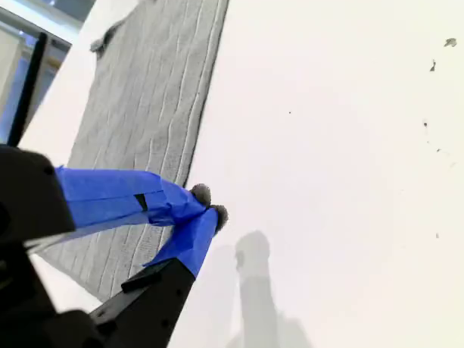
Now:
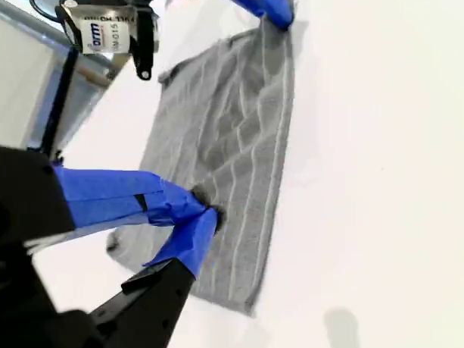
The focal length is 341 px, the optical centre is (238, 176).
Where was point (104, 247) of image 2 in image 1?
hidden
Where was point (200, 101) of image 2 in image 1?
[128, 67]
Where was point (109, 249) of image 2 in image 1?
hidden
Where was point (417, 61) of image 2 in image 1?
out of view
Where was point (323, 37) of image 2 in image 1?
out of view
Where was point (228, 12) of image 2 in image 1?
out of view
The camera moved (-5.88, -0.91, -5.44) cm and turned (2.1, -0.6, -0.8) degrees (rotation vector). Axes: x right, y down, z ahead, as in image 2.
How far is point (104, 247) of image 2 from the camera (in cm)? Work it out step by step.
Match in image 1: hidden, so can't triangulate
Depth by eye ≈ 45.9 cm
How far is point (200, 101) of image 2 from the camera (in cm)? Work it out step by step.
Match in image 1: (128, 67)
Lens distortion: small
With the camera's turn undone = (128, 67) rotated by (-2.1, 0.6, 0.8) degrees = (135, 79)
Parallax in x = 135 - 200 = -65 px
Pixels from centre = 135 - 238 = -103 px
Depth = (focal length · move right - pixels from centre · move ahead) / parallax = (341 · (-5.88) - (-103) · (-5.44)) / (-65) = (-2005.08 - 560.32) / (-65) = -2565.4 / (-65) = 39.5 cm
